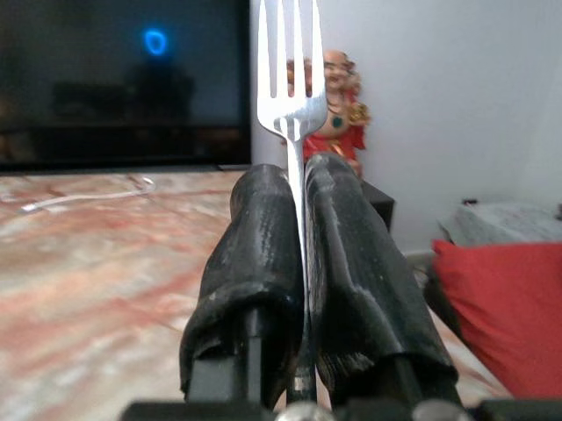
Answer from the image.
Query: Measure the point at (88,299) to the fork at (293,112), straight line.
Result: Approx. 353 millimetres.
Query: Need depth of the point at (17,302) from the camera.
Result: Approx. 364 millimetres.
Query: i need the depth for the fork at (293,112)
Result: Approx. 115 millimetres.
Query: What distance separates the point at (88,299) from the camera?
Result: Approx. 372 millimetres.
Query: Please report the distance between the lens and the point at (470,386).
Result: Approx. 292 millimetres.
